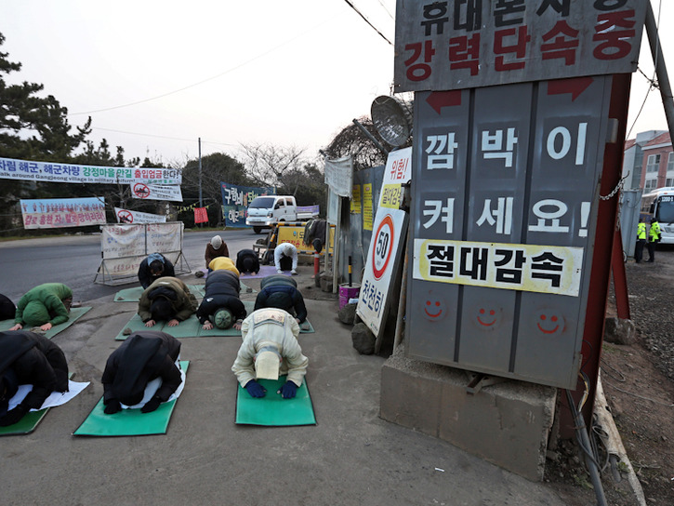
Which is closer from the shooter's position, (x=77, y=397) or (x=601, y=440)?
(x=601, y=440)

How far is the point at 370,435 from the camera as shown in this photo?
3.29 metres

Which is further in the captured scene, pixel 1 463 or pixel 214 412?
pixel 214 412

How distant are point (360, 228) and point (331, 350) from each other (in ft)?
8.92

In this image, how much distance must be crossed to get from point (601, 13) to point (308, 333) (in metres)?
4.69

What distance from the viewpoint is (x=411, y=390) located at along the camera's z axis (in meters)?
3.31

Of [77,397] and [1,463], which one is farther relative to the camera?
[77,397]

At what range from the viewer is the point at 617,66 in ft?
7.95

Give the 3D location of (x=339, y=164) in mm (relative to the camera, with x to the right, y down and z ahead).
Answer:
(55, -1663, 7476)

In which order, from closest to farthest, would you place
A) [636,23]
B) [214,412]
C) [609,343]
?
[636,23] → [214,412] → [609,343]

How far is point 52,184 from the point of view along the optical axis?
21856 millimetres

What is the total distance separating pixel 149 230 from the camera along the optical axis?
9627 mm

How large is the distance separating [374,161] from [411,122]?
21.6ft

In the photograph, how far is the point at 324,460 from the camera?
117 inches

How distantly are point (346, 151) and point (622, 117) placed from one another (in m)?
9.46

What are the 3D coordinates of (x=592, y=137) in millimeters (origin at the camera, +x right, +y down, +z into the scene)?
(1638, -741, 2550)

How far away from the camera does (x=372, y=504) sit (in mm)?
2562

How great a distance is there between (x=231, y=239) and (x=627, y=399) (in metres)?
17.9

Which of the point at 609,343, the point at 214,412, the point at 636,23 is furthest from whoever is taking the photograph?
the point at 609,343

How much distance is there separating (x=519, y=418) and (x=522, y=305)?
801 millimetres

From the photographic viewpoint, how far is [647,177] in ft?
114

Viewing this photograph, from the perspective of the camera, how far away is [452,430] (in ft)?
10.4

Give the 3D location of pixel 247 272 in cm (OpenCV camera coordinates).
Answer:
(-228, 49, 1023)
